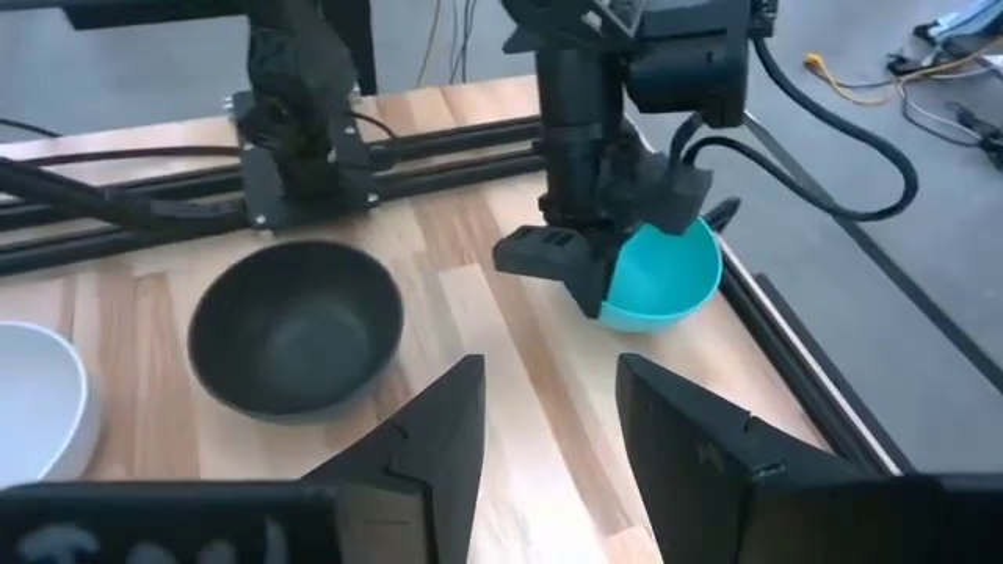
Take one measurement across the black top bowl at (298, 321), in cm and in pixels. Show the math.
Physical size ≈ 14.8 cm
Opposite edges: (205, 386), (384, 271)
Size in the image = √((384 − 205)² + (386 − 271)²) = 213 px
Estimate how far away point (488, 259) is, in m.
0.517
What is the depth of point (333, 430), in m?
0.403
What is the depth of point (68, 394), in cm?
38.2
